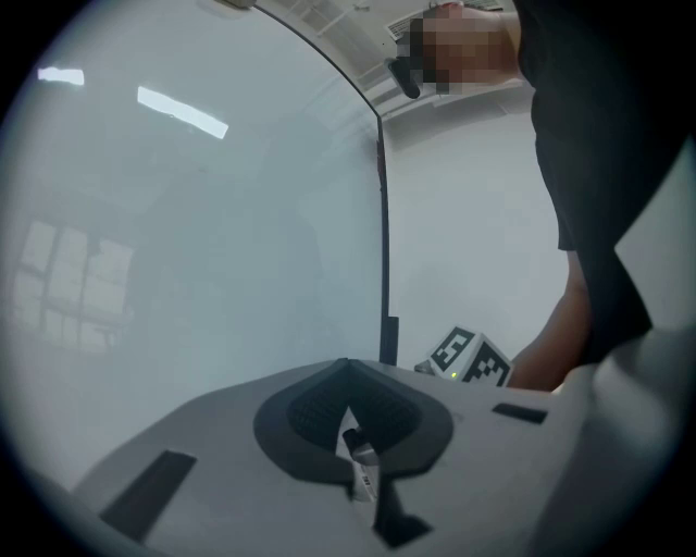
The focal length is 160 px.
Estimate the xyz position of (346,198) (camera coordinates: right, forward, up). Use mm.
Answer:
(-9, 693, 359)

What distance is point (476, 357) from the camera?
0.117m

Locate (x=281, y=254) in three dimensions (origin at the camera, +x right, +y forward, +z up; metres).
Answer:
(-0.191, 0.445, 0.070)

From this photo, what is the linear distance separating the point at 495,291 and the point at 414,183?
914 millimetres

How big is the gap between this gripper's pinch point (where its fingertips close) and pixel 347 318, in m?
0.520

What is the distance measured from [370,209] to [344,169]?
9.63 inches

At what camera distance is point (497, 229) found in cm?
71.2

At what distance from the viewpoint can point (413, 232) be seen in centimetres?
100.9

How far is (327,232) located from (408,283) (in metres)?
0.604

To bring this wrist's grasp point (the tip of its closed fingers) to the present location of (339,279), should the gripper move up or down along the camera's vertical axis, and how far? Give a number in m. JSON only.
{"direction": "up", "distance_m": 0.051}

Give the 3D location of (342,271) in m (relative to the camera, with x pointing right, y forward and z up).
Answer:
(-0.024, 0.625, 0.027)

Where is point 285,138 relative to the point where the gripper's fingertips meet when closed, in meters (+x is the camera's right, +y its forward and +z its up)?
(-0.236, 0.358, 0.562)

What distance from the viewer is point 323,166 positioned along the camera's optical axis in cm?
60.6

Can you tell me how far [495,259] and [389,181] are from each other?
0.877 m

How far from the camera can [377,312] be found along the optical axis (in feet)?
2.552

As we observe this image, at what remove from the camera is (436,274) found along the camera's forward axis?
2.861ft

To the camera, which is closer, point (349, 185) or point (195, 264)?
point (195, 264)

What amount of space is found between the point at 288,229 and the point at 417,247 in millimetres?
794

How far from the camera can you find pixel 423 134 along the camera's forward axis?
1.122 meters

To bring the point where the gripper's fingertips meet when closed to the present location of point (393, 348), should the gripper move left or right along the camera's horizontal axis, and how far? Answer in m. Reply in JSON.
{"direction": "right", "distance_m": 0.065}

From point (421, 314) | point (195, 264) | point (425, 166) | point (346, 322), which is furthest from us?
point (425, 166)

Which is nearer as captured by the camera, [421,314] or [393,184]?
[421,314]

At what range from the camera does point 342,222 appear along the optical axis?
2.144ft

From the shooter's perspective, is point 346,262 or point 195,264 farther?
point 346,262

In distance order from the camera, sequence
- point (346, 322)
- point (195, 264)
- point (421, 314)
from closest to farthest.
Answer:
point (195, 264)
point (346, 322)
point (421, 314)

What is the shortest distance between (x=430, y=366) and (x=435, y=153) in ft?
4.945

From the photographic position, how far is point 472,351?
0.120 m
